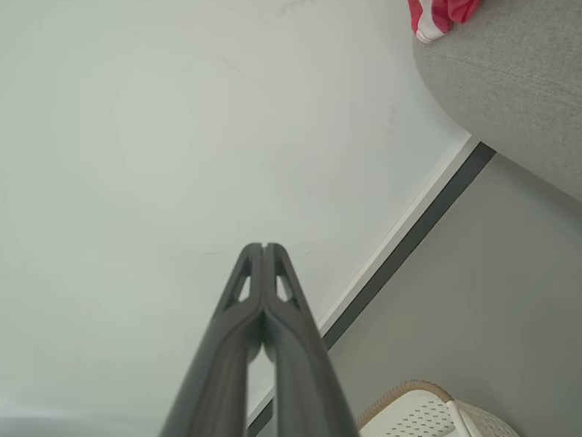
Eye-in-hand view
**Work out how far pixel x=165, y=248 is from the camera's viewpoint. Reply in plain English.**
Estimated at 0.657 m.

**What is the distance between pixel x=289, y=18 and pixel x=196, y=101, measured point to point? Reply in plain English.**
Close to 0.173 m.

**What is the distance between the camera and pixel x=3, y=166? Reply in plain English.**
I'd say 0.535 m.

**Between pixel x=240, y=103 and pixel x=128, y=183, what's the distance? Reply in plain English.**
It comes to 0.226 m.

**Guess how far pixel x=240, y=103 is from the lens. Reply in plain English.**
0.549 m or so.

**How far back from the lens is pixel x=111, y=252? Reply in plain English.**
Close to 0.644 m.

